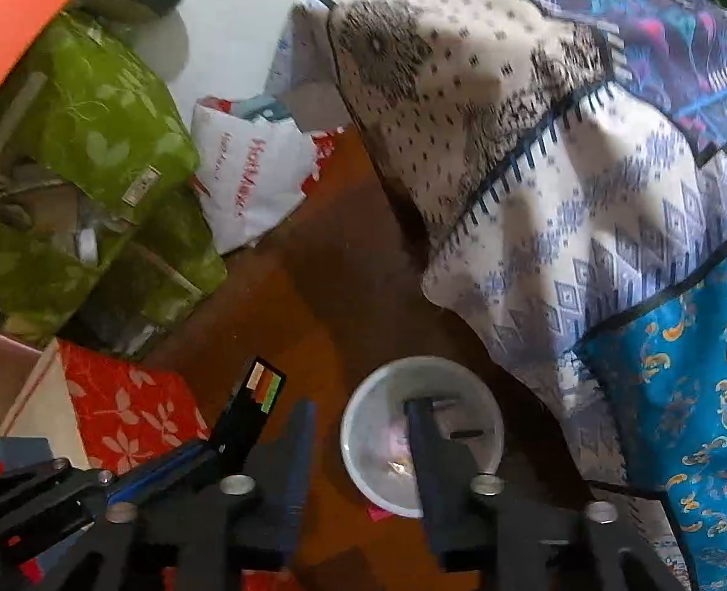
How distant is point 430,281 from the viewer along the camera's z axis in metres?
0.26

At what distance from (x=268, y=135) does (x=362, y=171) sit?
0.21 m

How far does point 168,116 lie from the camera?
42.3cm

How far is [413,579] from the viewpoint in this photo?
0.48 metres

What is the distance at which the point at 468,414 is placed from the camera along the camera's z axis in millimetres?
512

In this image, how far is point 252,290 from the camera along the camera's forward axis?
2.456 ft

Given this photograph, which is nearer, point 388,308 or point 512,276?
point 512,276

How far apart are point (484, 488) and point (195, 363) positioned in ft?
2.50

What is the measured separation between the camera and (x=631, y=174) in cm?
14.6

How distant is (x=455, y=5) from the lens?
19.2 cm

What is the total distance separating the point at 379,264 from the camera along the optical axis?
68.8 cm

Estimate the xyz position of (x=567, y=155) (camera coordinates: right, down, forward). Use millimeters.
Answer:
(101, -70, 165)

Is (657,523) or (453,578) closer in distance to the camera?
(657,523)

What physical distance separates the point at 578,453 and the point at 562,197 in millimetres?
186

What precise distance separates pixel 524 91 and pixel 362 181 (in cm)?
62.6

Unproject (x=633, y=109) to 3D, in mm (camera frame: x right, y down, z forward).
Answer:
(132, -93, 140)

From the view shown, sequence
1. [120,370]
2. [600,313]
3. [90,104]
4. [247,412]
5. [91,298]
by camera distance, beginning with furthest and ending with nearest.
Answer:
[91,298]
[120,370]
[90,104]
[600,313]
[247,412]

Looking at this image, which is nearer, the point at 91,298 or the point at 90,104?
the point at 90,104

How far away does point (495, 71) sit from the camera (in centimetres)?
16.1

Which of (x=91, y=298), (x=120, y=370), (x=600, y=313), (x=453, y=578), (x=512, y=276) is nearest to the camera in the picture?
(x=600, y=313)

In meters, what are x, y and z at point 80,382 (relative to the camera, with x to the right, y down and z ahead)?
(-0.406, 0.119, 0.440)

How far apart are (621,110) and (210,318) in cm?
76.9

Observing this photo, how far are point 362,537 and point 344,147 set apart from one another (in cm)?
76.2
